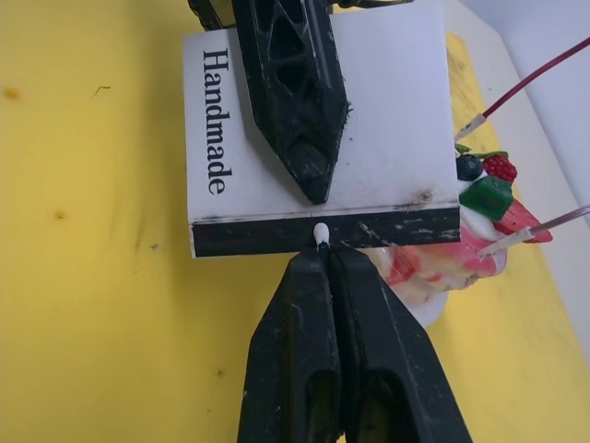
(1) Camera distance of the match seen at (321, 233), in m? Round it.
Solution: 0.11 m
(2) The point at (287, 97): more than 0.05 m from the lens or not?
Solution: Yes
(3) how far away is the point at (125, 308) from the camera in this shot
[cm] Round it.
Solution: 14 cm
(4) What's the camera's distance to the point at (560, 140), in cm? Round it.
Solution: 64 cm
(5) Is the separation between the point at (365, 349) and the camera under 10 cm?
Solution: Yes
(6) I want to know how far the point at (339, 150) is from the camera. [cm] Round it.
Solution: 11 cm
